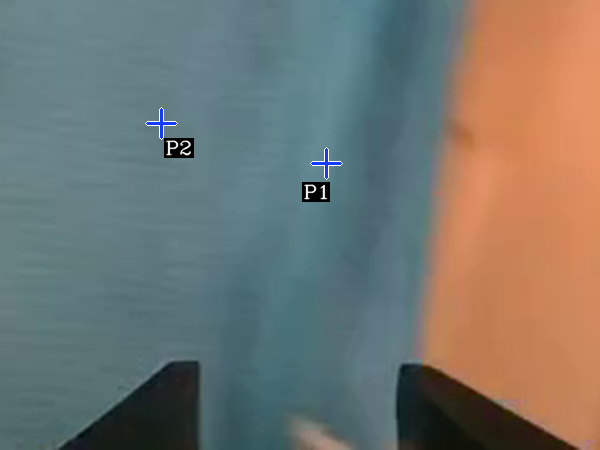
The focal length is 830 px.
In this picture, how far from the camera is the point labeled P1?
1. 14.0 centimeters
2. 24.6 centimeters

1. 14.0 centimeters

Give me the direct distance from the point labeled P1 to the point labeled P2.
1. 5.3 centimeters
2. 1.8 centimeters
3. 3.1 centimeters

3. 3.1 centimeters

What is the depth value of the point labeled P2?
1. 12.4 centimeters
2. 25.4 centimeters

1. 12.4 centimeters

